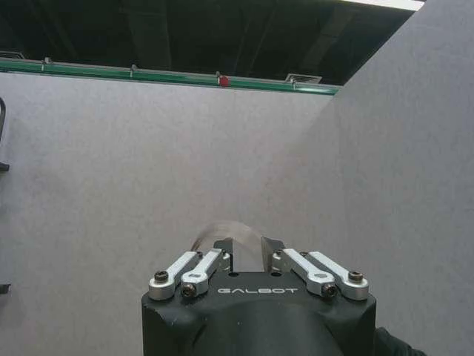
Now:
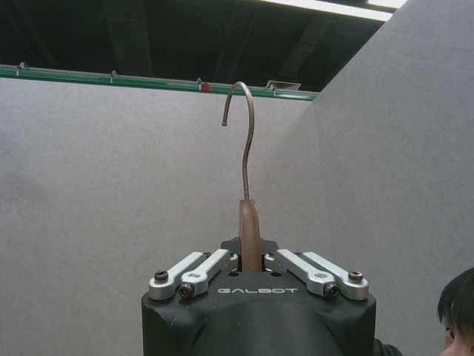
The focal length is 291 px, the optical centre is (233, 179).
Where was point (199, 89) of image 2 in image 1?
[218, 83]
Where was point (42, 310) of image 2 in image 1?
[63, 300]
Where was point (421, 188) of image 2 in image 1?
[447, 191]
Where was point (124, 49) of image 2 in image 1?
[143, 43]
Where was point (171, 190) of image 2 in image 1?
[187, 187]
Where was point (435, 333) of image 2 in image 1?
[458, 343]
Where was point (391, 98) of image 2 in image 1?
[417, 95]
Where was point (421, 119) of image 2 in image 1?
[449, 118]
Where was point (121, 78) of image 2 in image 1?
[140, 72]
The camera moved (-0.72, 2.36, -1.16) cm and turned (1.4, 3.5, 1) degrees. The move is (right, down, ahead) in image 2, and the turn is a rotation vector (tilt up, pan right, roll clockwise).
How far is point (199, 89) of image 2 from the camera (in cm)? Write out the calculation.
Same point in image 1: (218, 83)
Lens distortion: small
With the camera's turn undone = (218, 83) rotated by (-1.4, -3.5, -1) degrees = (199, 91)
Shift in y = 91 − 89 = 2 px, too small to triangulate
Estimated depth ≈ 346.1 cm
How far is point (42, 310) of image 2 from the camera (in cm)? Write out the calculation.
Same point in image 1: (63, 300)
Lens distortion: small
With the camera's turn undone = (63, 300) rotated by (-1.4, -3.5, -1) degrees = (39, 317)
Shift in y = 317 − 310 = 7 px, too small to triangulate
Estimated depth ≈ 126.1 cm
